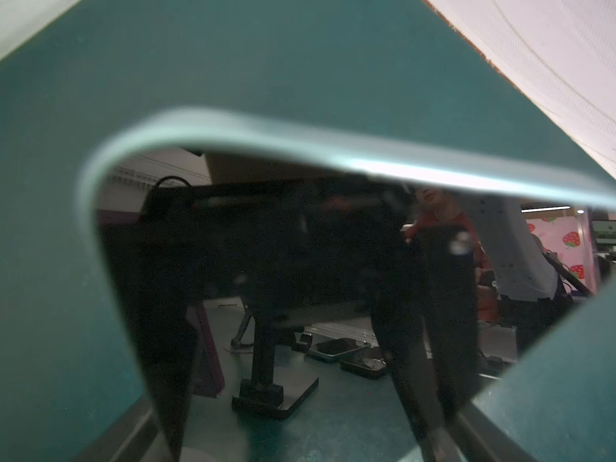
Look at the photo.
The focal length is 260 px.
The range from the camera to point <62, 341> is 6 in.
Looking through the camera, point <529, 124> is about 9 in away.
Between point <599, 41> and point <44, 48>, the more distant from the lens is point <599, 41>.
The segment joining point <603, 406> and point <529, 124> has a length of 8 in.
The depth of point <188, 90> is 7 in.
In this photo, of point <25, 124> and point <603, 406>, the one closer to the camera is point <25, 124>.
